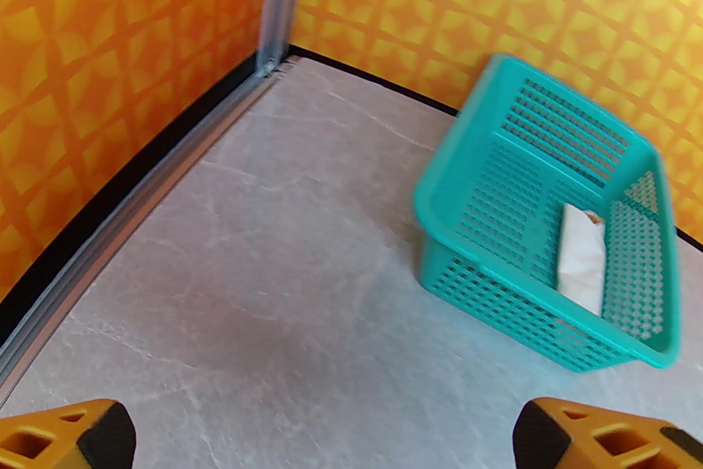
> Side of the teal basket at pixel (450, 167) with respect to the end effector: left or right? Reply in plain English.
Right, that's it.
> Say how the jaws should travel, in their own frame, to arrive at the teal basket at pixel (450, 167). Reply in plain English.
Using the gripper's own axes, the move from the fingertips to the teal basket at pixel (450, 167) is 131mm right, 55mm down and 263mm forward.
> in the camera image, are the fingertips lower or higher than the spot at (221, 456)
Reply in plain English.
In the camera image, the fingertips appear higher than the spot at (221, 456).
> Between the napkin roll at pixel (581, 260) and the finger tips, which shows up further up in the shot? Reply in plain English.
In the shot, the napkin roll at pixel (581, 260) appears further up.
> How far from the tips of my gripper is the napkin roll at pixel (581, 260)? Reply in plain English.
The fingertips are 419mm from the napkin roll at pixel (581, 260).
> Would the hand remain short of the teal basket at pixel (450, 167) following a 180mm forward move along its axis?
yes
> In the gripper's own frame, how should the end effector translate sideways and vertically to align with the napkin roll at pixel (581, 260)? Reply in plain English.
Aligning the claw with the napkin roll at pixel (581, 260) in the gripper's frame takes 298mm right and 153mm down.
